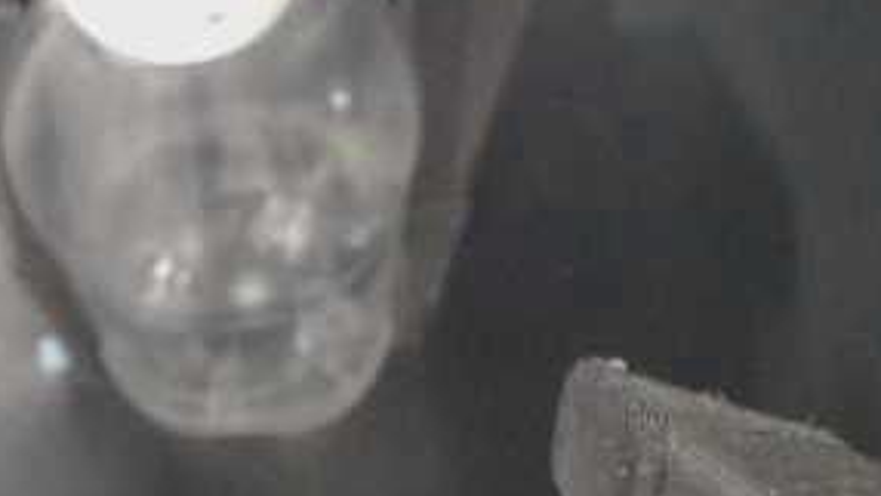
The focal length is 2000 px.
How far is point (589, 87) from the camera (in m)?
0.439
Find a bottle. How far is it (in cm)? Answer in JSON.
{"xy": [211, 137], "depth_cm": 28.8}
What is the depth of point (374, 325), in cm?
37.6
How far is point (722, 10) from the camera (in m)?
0.441
